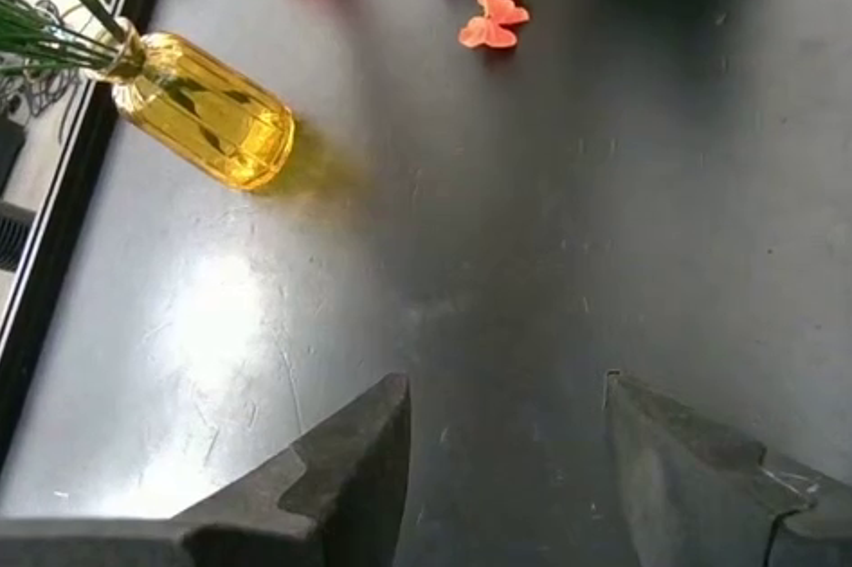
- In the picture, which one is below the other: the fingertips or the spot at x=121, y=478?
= the spot at x=121, y=478
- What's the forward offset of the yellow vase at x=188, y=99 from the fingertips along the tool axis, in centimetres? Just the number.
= 24
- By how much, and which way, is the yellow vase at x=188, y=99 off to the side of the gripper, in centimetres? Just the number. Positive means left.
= +16
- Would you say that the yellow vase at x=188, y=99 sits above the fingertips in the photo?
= yes
